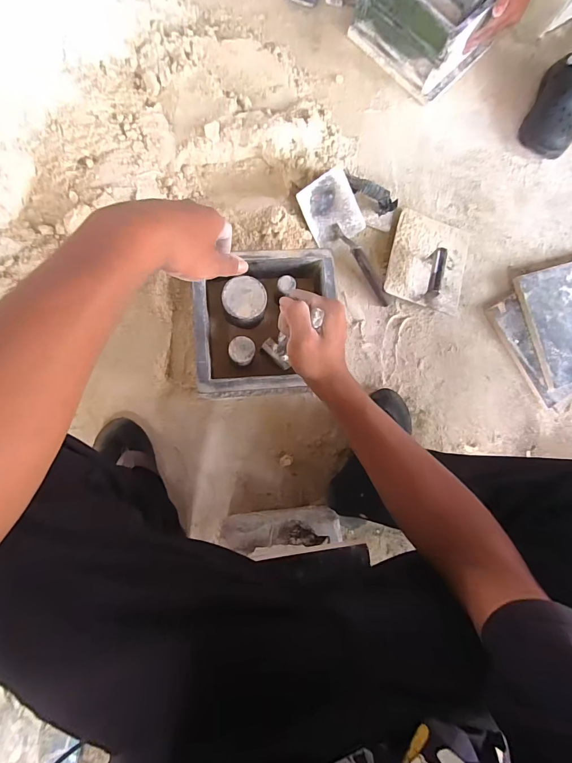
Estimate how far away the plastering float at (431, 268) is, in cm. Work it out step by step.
Edges: (438, 220), (418, 305)
True span ≈ 17.9 cm
Span in the image = √((438 − 418)² + (305 − 220)²) = 87 px
Focal length ≈ 360 px
Depth = focal length × true span / span in the image = 360 × 17.9 / 87 = 74.1 cm
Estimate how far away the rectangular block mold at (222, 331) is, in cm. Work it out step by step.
Edges: (264, 250), (264, 393)
True span ≈ 25.7 cm
Span in the image = 393 − 250 = 143 px
Depth = focal length × true span / span in the image = 360 × 25.7 / 143 = 64.7 cm
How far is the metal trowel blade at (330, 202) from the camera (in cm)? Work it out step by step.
Edges: (324, 173), (352, 239)
True span ≈ 14.4 cm
Span in the image = √((352 − 324)² + (239 − 173)²) = 72 px
Depth = focal length × true span / span in the image = 360 × 14.4 / 72 = 72.0 cm
